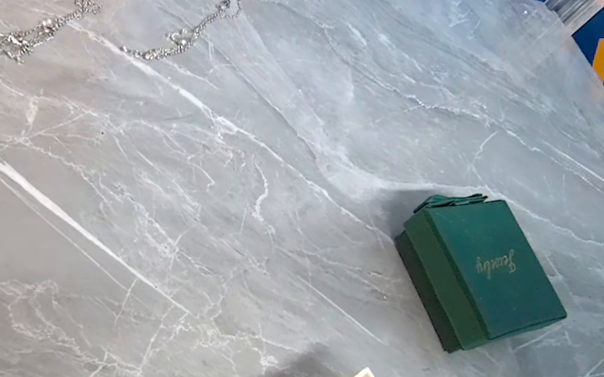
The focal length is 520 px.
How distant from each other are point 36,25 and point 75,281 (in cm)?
16.4

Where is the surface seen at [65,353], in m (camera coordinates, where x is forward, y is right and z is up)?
(0.215, -0.109, -0.070)

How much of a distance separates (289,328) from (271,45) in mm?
223

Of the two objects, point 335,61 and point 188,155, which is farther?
point 335,61

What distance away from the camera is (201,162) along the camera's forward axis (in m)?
0.324

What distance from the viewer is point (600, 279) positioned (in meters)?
0.494

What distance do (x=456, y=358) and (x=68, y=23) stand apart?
1.054ft

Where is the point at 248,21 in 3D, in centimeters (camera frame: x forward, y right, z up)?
(42.9, -4.7, 11.9)

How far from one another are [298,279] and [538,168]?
0.316 meters

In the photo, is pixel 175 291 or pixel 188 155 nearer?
pixel 175 291

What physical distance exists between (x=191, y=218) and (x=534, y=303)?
226mm

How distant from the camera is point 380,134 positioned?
440 millimetres

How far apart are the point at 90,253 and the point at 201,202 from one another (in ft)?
0.255

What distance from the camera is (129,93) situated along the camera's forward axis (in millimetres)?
323

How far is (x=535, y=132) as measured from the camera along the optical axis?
0.573 m

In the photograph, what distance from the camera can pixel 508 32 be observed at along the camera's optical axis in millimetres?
672

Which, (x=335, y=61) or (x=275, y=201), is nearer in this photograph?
(x=275, y=201)

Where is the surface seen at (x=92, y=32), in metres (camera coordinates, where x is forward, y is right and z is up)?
(0.334, -0.137, 0.094)

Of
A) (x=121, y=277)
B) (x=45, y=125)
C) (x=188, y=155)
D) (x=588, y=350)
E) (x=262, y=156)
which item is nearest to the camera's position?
(x=121, y=277)

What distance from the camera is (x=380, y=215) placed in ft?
1.269

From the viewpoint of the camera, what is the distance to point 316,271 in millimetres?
327

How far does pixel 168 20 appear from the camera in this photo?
0.380 metres

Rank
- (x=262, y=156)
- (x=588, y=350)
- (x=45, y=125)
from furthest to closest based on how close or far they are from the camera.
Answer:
(x=588, y=350), (x=262, y=156), (x=45, y=125)
